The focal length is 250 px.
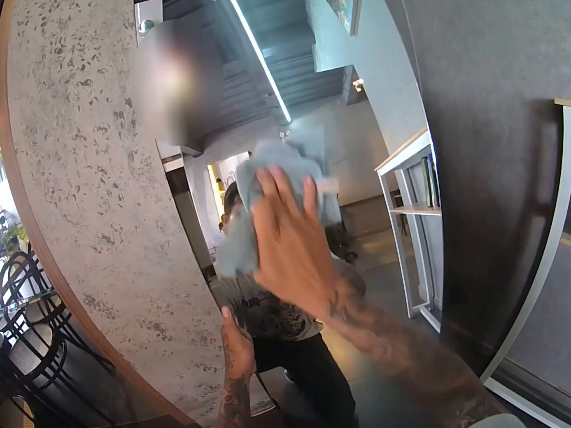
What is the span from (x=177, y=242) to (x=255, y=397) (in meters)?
0.36

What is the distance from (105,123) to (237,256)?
13.87 inches

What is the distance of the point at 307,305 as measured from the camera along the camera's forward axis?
28.2cm

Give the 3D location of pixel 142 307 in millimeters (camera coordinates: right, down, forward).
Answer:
(-323, 213, 478)

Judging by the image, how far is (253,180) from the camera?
0.33 m

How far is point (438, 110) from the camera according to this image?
63.9 cm

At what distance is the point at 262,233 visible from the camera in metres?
0.29

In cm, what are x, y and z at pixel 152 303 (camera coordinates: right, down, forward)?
(-30.0, 20.2, 48.7)

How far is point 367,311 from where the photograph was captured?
270 millimetres

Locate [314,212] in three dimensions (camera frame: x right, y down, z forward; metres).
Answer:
(0.038, -0.002, 0.329)

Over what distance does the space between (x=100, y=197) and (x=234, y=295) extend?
51.8cm

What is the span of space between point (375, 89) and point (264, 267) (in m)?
1.56

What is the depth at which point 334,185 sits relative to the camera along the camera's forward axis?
0.34 meters

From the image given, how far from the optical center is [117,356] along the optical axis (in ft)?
1.53

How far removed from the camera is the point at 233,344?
362 mm

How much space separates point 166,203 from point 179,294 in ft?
0.69

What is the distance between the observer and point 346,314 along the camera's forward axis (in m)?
0.27
